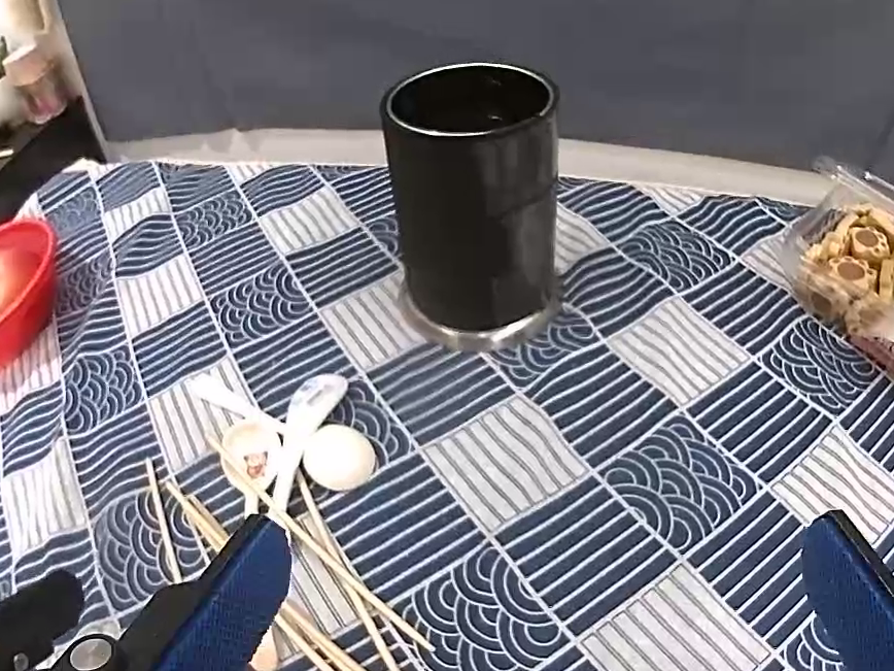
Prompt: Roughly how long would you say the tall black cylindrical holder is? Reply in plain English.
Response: Approximately 19.2 centimetres.

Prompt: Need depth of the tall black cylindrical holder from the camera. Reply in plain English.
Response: Roughly 33.6 centimetres.

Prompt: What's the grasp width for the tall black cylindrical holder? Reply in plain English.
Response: Just about 9.7 centimetres.

